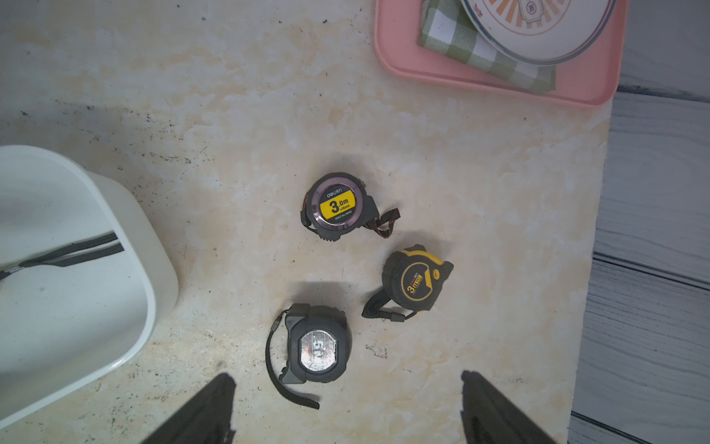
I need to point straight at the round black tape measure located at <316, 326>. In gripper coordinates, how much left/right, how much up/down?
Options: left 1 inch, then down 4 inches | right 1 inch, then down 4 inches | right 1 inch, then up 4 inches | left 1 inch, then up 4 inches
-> left 1 inch, then down 4 inches
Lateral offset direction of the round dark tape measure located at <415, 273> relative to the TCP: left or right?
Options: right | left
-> right
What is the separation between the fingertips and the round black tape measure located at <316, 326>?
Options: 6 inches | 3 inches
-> 6 inches
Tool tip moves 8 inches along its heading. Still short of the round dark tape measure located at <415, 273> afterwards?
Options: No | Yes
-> No
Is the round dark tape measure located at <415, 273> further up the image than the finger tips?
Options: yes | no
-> yes
